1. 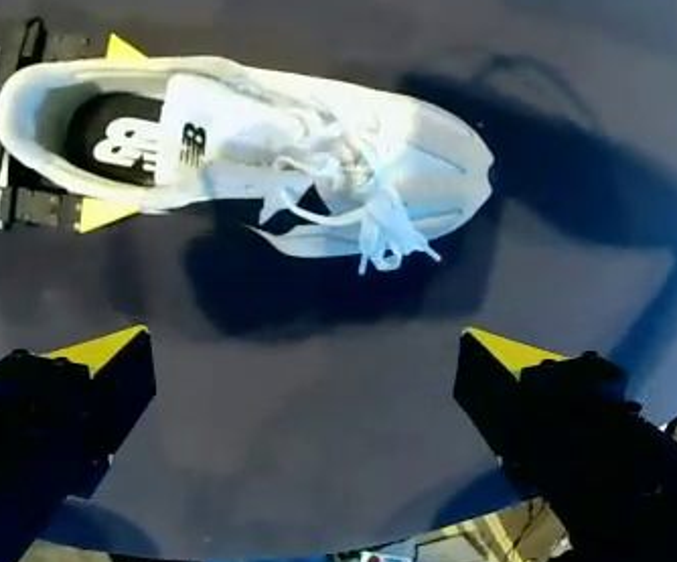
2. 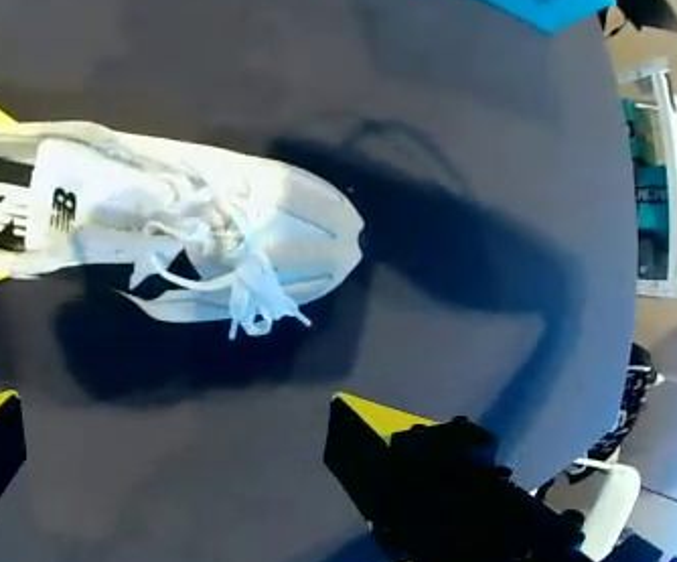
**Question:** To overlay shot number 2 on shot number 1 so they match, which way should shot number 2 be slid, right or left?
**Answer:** Right.

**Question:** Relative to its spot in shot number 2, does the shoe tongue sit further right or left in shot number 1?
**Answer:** Right.

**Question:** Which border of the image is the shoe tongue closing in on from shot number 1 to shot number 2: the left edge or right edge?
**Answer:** Left edge.

